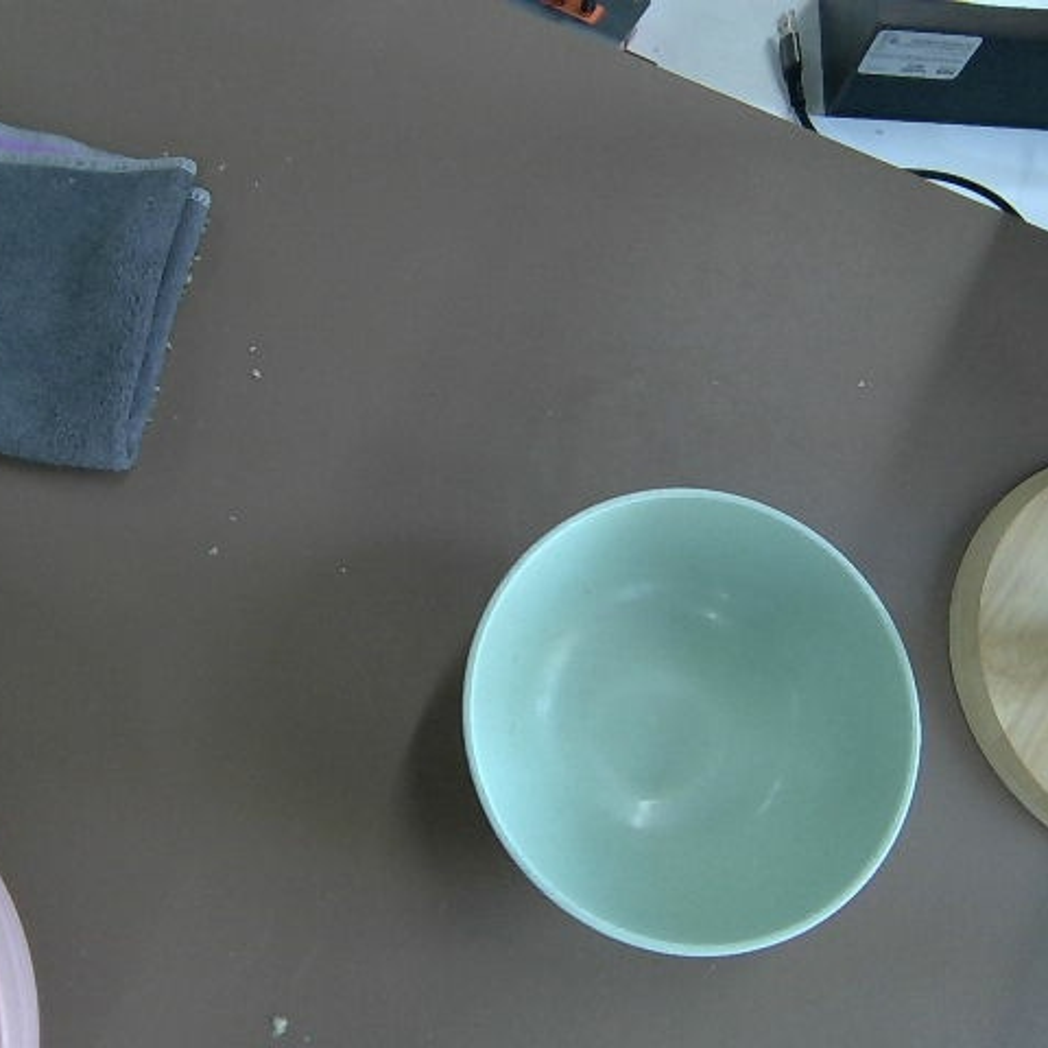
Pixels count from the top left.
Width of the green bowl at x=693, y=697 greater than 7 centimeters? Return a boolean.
True

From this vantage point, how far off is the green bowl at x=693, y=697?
34.3 centimeters.

